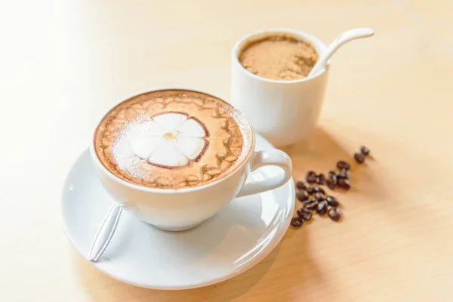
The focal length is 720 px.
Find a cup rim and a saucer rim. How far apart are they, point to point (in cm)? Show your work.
Cup rim: at (172, 190), depth ≈ 43.2 cm
Saucer rim: at (195, 284), depth ≈ 43.8 cm
Gap in the image plane ≈ 5.9 cm
Depth gap = 43.8 - 43.2 = 0.6 cm
Total distance = √(gap in the image plane² + depth gap²) = √(5.9² + 0.6²) = 5.9 cm
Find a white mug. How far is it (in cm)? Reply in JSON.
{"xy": [195, 196], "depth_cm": 43.6}
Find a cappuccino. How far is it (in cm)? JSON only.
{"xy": [172, 139], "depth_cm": 46.6}
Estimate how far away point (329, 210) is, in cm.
51.6
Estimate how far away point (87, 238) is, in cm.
45.8
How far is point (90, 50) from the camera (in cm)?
66.5
